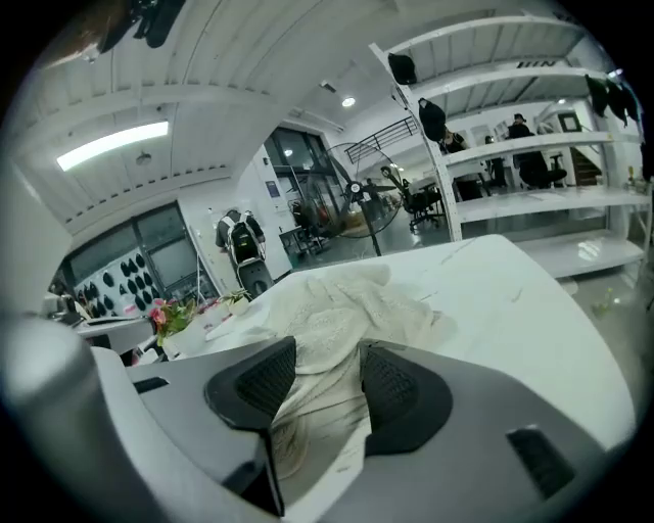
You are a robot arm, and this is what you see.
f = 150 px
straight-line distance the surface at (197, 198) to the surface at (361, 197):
3070 millimeters.
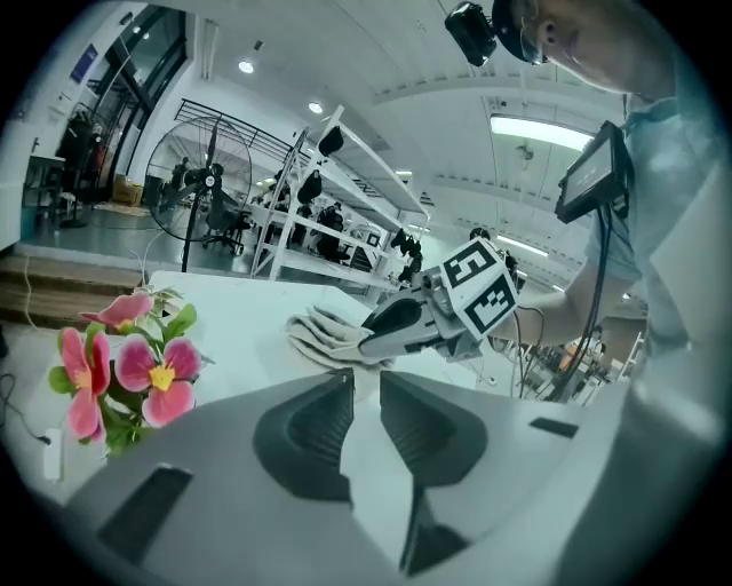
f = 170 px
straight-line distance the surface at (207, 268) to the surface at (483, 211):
4858 millimeters.
